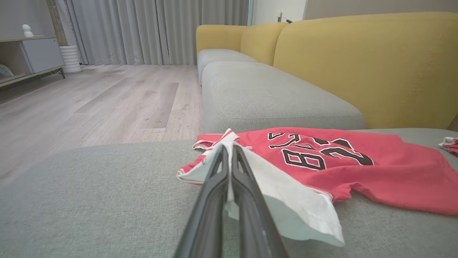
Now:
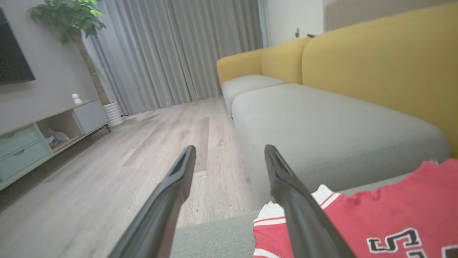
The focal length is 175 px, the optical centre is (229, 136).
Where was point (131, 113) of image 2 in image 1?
[92, 63]
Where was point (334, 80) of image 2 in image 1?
[298, 66]
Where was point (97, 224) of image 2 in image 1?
[39, 160]
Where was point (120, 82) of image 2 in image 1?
[84, 25]
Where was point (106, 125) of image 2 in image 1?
[60, 69]
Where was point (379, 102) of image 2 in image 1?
[326, 89]
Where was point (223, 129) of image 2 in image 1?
[190, 96]
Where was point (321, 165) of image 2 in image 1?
[262, 119]
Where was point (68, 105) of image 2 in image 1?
[17, 35]
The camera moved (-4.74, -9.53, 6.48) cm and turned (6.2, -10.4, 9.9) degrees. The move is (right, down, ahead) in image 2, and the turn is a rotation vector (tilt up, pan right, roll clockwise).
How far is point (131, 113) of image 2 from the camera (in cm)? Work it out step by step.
Same point in image 1: (92, 63)
Lens distortion: small
Without the rotation = (92, 63) rotated by (-6.2, 10.4, -9.9) degrees = (133, 109)
Disparity in y = 109 - 113 = -4 px, too small to triangulate
Depth ~ 337.8 cm
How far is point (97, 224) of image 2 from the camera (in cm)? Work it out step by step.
Same point in image 1: (39, 160)
Lens distortion: too large to triangulate
Depth ~ 86.0 cm
